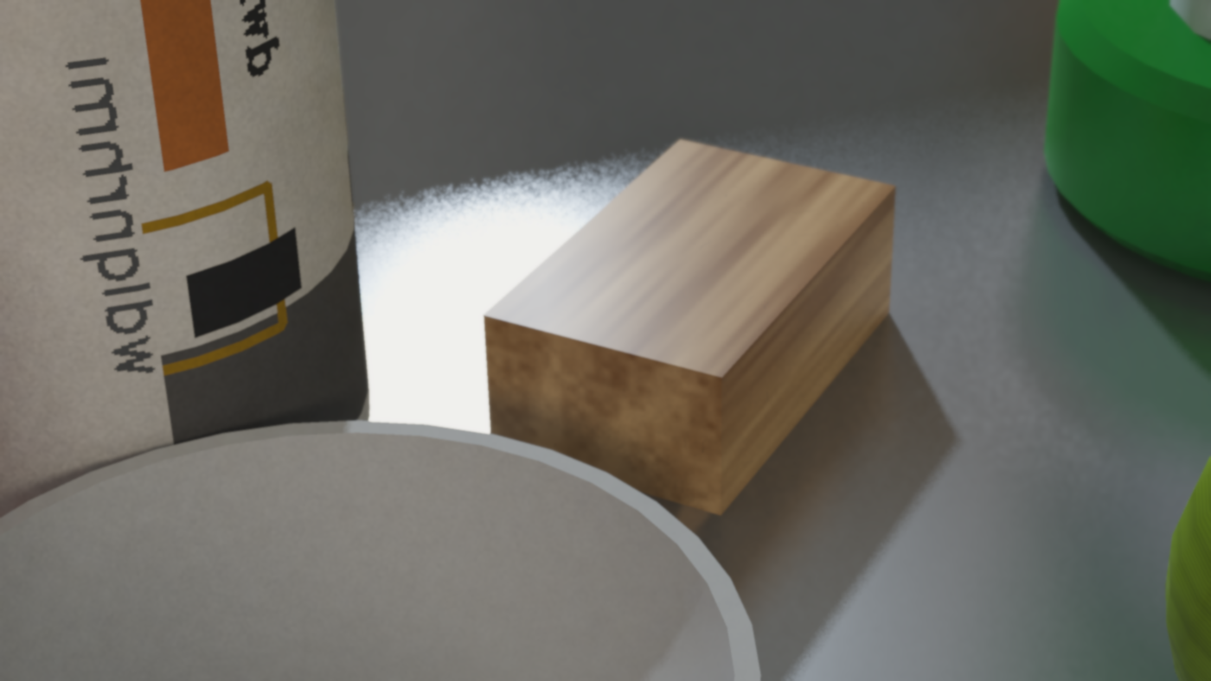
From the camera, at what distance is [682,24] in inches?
18.85

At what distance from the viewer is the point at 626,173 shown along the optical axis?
419mm

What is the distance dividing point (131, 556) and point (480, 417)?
71 mm

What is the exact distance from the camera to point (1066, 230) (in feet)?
1.300

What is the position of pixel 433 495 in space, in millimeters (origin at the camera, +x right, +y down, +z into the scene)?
(-23, 21, 301)

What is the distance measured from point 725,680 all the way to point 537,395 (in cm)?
8.2

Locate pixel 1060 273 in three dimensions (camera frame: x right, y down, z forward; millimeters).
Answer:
(78, -12, 383)

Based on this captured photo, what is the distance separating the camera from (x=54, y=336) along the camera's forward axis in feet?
0.954

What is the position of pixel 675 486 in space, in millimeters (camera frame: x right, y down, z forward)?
(10, 21, 326)

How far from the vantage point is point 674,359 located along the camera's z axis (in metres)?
0.317

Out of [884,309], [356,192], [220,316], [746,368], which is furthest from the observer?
[356,192]

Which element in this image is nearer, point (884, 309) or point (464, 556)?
point (464, 556)

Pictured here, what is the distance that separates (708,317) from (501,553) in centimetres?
5.2

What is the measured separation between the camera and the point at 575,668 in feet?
0.930

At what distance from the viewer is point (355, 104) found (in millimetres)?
448

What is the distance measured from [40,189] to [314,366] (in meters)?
0.052

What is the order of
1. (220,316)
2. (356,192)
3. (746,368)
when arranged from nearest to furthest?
(220,316), (746,368), (356,192)

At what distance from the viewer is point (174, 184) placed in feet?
0.935

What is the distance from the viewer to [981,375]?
356mm

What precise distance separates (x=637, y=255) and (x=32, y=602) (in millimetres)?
108

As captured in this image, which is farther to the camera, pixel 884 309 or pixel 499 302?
pixel 884 309

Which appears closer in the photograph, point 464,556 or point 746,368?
point 464,556

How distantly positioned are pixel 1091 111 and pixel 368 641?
0.166 m
